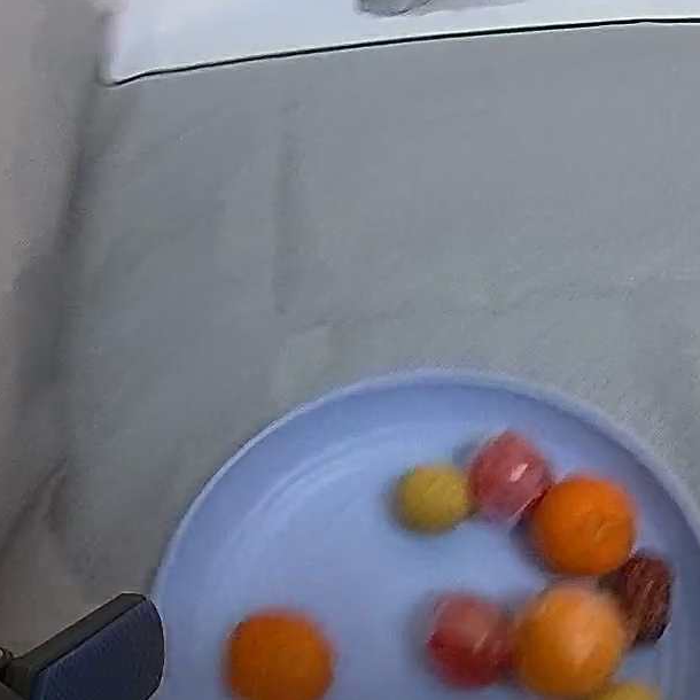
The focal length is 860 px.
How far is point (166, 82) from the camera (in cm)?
46.9
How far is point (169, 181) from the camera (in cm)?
42.6
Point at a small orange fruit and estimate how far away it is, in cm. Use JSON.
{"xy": [569, 632], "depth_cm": 25.8}
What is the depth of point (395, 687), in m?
0.28
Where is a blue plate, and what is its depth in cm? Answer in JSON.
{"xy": [295, 523], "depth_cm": 31.3}
